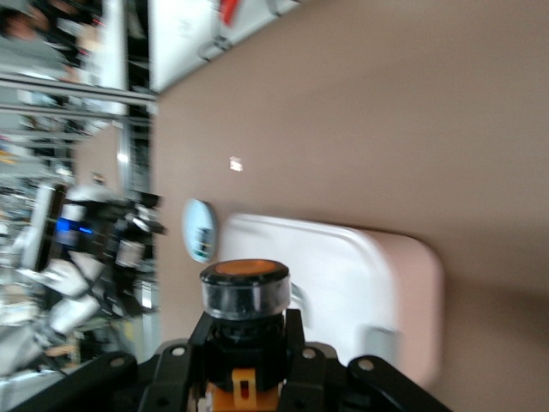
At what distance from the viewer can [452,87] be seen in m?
0.39

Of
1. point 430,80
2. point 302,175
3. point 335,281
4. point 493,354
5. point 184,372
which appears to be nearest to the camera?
point 184,372

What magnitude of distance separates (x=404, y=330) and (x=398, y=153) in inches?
9.40

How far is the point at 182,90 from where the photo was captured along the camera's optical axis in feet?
3.57

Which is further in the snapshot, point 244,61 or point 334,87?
point 244,61

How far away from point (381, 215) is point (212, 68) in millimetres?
661

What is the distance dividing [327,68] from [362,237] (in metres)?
0.35

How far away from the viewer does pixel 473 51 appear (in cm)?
37.1

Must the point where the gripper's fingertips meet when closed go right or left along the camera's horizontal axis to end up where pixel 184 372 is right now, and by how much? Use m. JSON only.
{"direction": "left", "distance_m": 0.018}

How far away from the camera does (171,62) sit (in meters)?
1.15

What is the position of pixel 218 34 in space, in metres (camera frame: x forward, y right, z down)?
(0.862, -0.152, -0.451)

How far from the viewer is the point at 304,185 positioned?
2.014 ft

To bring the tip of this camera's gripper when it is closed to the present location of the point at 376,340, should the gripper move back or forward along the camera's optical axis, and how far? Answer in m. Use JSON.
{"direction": "forward", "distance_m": 0.143}

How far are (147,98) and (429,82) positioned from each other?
1.17 m

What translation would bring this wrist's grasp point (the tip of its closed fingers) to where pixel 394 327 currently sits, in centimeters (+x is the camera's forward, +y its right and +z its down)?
(13.4, 11.7, 4.8)

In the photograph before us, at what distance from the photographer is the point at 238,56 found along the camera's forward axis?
0.79 m

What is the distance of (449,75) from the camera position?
1.293 feet

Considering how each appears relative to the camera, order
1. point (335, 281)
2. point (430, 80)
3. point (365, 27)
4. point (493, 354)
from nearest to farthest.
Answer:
point (335, 281), point (493, 354), point (430, 80), point (365, 27)

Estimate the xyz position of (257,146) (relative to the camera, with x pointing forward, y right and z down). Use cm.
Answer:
(73.5, -4.2, -13.5)

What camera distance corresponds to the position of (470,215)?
382mm

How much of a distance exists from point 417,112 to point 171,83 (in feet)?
3.19

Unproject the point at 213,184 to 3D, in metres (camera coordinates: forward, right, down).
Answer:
(0.927, -0.177, -0.065)

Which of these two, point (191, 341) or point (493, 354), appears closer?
point (191, 341)

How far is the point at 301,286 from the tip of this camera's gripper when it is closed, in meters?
0.23

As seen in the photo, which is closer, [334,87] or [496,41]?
[496,41]

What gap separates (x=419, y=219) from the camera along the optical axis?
0.43 meters

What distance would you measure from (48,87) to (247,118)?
83.6 centimetres
